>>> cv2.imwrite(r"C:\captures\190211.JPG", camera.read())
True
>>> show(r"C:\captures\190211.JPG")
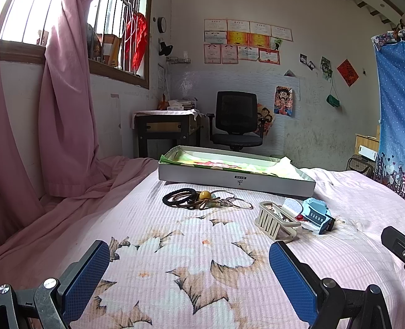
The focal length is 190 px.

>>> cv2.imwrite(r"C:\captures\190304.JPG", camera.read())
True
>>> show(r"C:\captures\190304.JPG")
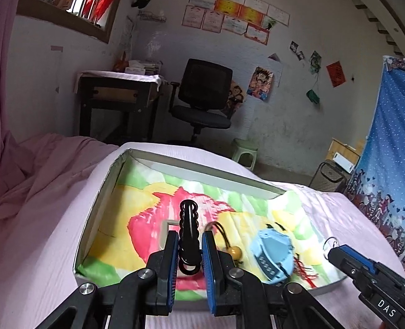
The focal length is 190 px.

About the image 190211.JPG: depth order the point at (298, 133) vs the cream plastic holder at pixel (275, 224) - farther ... the point at (298, 133)
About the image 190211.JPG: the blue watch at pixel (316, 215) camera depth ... 278 mm
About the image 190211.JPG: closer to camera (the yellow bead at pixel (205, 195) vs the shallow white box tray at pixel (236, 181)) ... the yellow bead
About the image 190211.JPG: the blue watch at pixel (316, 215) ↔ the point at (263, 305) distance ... 209 mm
